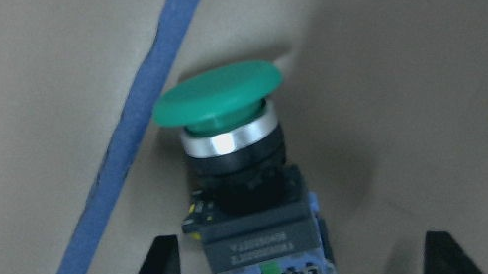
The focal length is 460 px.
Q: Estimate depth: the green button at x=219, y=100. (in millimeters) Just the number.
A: 118
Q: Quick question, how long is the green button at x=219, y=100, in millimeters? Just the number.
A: 35
